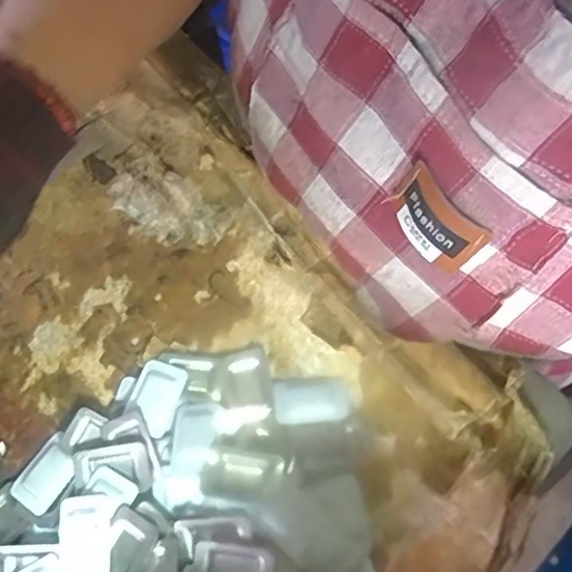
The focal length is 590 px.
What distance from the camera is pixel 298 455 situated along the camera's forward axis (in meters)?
0.316

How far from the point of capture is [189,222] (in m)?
0.381

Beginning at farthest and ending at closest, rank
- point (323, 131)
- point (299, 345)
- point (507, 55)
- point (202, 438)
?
1. point (299, 345)
2. point (202, 438)
3. point (323, 131)
4. point (507, 55)

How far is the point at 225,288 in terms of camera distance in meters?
0.364

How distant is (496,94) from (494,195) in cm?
3.7

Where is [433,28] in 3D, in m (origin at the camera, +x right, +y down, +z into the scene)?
(0.056, -0.097, 0.224)

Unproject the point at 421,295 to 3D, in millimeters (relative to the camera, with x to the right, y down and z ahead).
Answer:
(65, 5, 284)

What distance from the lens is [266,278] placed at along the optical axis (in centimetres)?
36.4

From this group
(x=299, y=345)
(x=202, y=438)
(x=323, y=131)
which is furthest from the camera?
(x=299, y=345)

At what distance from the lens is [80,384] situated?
0.342m

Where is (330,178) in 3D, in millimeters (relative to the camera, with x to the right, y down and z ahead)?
(21, -51, 285)

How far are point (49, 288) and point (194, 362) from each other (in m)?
0.103

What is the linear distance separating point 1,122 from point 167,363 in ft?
0.510

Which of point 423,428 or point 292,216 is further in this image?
point 292,216

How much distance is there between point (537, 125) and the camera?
0.198m

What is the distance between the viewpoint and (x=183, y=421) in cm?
32.6

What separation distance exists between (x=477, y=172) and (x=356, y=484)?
18.0 cm

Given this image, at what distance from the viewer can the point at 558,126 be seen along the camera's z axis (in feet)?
0.637

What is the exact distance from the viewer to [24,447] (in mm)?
333

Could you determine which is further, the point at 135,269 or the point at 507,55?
the point at 135,269

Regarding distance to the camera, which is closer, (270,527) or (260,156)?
(270,527)

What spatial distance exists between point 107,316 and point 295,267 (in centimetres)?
11.7

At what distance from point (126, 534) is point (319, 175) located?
206mm
